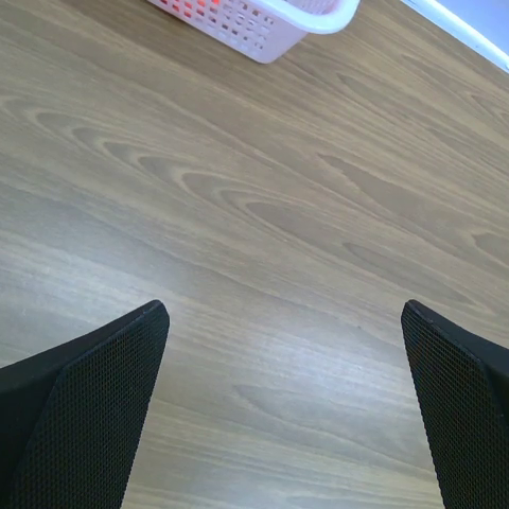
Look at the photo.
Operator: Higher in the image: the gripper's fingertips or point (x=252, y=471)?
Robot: the gripper's fingertips
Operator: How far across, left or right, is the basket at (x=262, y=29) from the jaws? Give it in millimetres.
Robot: 23 to the left
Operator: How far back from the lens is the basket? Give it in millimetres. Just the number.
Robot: 324
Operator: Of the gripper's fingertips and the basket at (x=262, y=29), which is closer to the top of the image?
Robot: the basket at (x=262, y=29)
